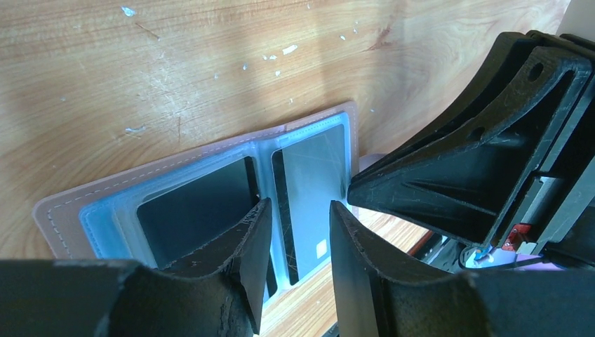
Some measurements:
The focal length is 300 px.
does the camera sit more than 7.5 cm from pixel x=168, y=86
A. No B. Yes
B
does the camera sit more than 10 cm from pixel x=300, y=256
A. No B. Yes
B
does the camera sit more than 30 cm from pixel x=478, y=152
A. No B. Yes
A
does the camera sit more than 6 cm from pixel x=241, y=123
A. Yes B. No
A
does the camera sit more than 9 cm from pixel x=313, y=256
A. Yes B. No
A
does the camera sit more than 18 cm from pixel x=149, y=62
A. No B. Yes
A
